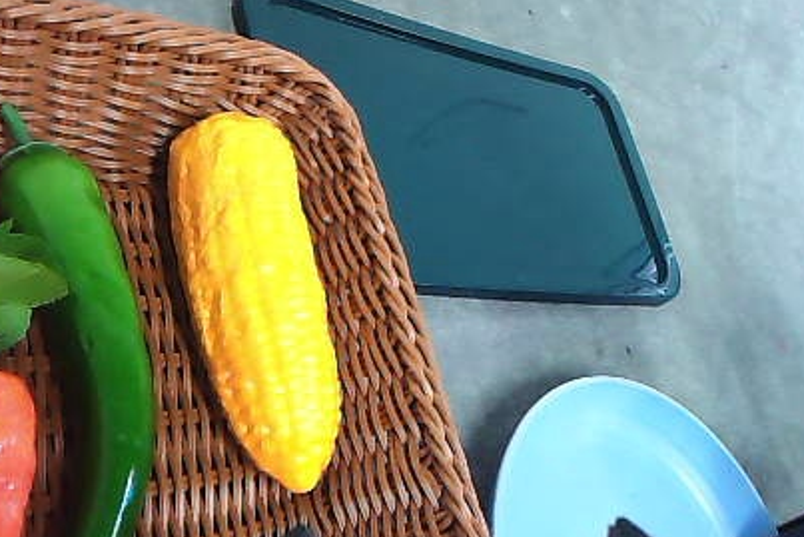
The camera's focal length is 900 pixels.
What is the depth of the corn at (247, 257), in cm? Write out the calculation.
True size ≈ 13.7 cm
Edge pixels: (215, 114), (300, 492)
Size in pixels = √((300 − 215)² + (492 − 114)²) = 387 px
Depth = focal length × true size ÷ size in pixels = 900 × 13.7 ÷ 387 = 31.9 cm
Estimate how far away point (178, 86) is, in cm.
33.3
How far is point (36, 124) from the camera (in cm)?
31.5
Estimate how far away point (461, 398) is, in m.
0.422
